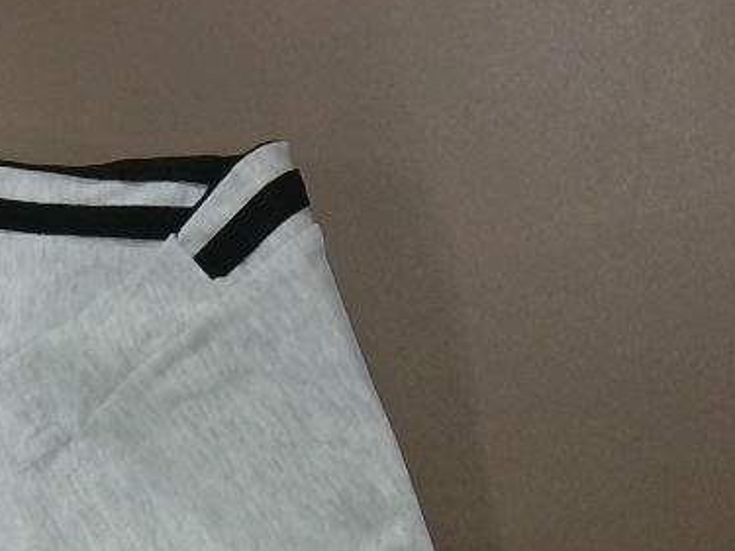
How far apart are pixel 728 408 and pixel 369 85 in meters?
0.152

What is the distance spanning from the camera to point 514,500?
0.850ft

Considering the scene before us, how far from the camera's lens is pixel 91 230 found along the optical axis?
314mm

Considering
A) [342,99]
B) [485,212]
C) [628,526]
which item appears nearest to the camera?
[628,526]

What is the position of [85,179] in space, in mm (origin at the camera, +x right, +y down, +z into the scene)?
(-99, -34, 320)

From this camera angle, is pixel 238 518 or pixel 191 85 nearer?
pixel 238 518

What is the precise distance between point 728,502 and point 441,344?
9.1 cm

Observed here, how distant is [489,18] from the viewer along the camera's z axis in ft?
1.004

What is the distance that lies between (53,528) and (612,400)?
17.9 cm

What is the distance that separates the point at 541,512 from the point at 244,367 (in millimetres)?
96

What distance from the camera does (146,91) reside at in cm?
33.0

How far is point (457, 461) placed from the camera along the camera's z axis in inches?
10.48

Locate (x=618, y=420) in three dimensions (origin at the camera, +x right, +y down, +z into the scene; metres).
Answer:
(0.072, 0.041, 0.259)

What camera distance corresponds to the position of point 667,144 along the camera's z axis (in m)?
0.279

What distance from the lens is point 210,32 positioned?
33.0 cm

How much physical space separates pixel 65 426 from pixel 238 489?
64 millimetres

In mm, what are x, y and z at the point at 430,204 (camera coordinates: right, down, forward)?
(20, -22, 292)

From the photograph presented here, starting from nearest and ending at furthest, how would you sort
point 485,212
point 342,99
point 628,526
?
point 628,526 → point 485,212 → point 342,99

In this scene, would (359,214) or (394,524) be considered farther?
(359,214)

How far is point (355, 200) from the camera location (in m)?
0.298

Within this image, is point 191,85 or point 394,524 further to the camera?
point 191,85

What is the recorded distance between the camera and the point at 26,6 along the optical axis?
0.353 metres

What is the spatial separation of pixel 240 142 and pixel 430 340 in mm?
98
